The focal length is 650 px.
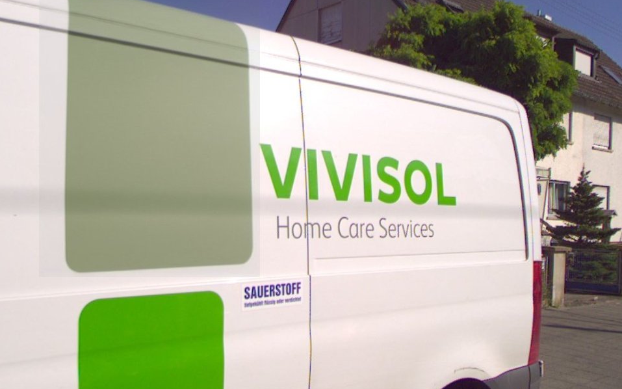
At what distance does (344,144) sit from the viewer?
9.17ft

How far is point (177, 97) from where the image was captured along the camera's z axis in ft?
7.33

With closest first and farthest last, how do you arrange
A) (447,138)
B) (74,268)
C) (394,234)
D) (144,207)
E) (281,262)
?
(74,268)
(144,207)
(281,262)
(394,234)
(447,138)

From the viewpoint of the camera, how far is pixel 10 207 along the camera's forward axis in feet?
6.11

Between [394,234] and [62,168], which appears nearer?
[62,168]

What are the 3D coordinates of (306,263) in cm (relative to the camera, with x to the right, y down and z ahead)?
(-2, 26, 255)

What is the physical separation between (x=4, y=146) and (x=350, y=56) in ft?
5.02

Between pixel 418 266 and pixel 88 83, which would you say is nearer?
pixel 88 83

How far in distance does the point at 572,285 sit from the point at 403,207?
12208 mm

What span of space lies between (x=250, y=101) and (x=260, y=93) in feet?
0.17

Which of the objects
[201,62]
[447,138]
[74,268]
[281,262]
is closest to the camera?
[74,268]

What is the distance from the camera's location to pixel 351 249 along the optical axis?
2761 mm

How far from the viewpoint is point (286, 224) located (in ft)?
8.17

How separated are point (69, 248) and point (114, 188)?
0.25 meters

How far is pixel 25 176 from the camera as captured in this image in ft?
6.19

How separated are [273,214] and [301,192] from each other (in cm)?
18

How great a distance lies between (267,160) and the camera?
2.51 metres

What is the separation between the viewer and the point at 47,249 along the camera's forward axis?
189 centimetres

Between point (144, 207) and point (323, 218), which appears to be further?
point (323, 218)

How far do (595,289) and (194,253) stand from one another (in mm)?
13022

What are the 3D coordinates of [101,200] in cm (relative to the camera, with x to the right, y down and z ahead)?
(-67, 2, 203)

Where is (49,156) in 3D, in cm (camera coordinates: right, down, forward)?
(-80, -11, 195)

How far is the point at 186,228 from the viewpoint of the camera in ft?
7.32
